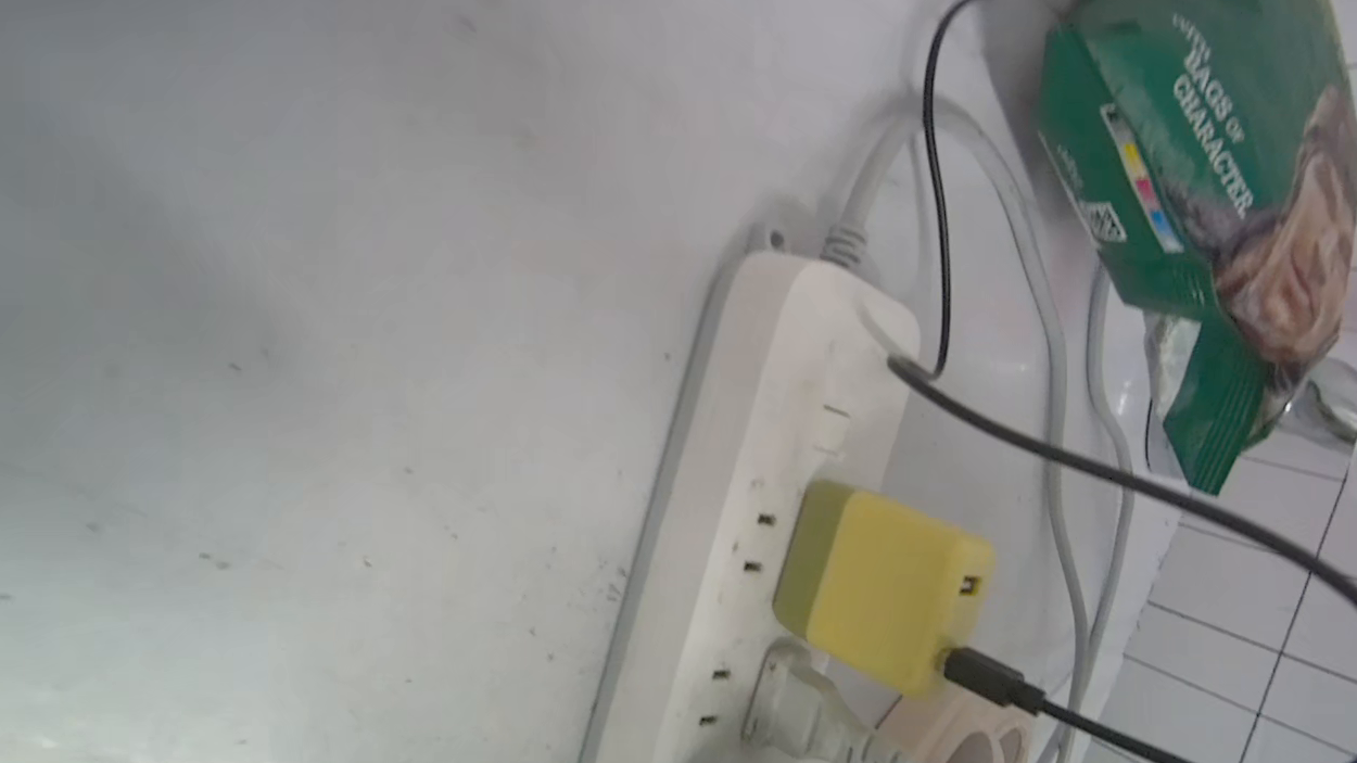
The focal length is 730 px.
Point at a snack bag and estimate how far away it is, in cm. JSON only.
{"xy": [1208, 126], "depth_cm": 23.3}
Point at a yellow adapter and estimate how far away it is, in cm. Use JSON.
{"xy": [880, 593], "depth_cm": 19.6}
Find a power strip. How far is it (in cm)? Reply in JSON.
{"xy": [780, 430], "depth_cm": 20.4}
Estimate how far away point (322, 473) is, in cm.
14.6
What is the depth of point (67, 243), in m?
0.112
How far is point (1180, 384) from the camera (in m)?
0.295
